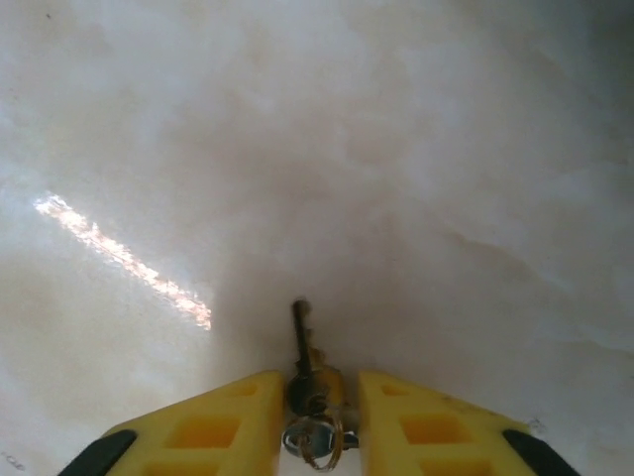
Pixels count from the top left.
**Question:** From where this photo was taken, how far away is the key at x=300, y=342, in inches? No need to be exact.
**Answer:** 4 in

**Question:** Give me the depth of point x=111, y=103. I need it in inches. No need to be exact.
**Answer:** 3 in

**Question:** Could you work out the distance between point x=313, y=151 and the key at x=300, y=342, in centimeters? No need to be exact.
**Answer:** 4 cm

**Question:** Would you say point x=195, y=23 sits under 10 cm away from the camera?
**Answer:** Yes

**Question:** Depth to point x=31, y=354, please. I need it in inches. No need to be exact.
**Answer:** 4 in

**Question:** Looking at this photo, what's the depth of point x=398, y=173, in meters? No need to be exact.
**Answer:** 0.08 m

